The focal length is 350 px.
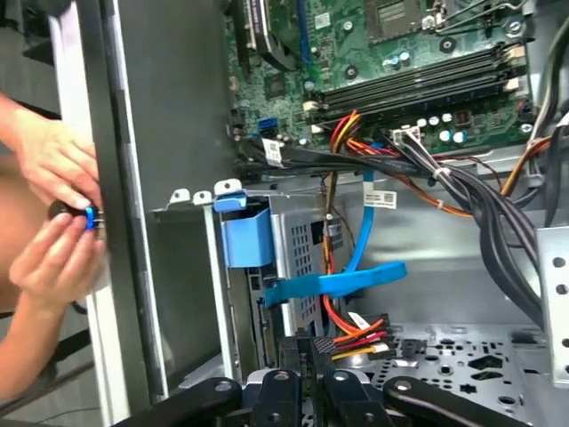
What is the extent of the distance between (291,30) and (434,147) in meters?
0.15

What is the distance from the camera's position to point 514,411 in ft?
0.60

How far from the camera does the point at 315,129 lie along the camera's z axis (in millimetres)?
292

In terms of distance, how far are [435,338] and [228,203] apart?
8.30 inches

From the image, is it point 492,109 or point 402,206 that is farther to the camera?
point 402,206

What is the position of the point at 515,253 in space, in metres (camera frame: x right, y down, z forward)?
(0.144, 0.023, 0.217)

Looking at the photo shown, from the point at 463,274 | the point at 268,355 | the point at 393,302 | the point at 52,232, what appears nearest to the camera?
the point at 268,355

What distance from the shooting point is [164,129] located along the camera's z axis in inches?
9.65

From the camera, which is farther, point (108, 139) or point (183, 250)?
point (183, 250)

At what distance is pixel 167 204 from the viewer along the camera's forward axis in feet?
0.77

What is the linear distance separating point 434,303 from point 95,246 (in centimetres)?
38.7

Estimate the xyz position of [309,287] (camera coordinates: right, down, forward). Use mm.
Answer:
(16, 42, 209)

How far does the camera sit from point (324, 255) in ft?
0.85

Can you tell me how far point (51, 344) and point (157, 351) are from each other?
458mm

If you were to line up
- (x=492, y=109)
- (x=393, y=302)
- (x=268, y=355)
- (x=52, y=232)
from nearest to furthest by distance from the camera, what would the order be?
1. (x=268, y=355)
2. (x=492, y=109)
3. (x=393, y=302)
4. (x=52, y=232)

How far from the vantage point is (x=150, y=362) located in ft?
0.69

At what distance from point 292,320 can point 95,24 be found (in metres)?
0.21

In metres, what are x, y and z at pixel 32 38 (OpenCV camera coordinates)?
(-1.170, -0.836, 1.634)

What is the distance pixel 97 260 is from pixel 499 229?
461mm

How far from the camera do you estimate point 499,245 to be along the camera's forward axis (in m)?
0.17

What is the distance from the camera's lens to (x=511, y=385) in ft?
0.68

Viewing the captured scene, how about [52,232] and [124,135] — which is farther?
[52,232]

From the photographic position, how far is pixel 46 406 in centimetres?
196.6
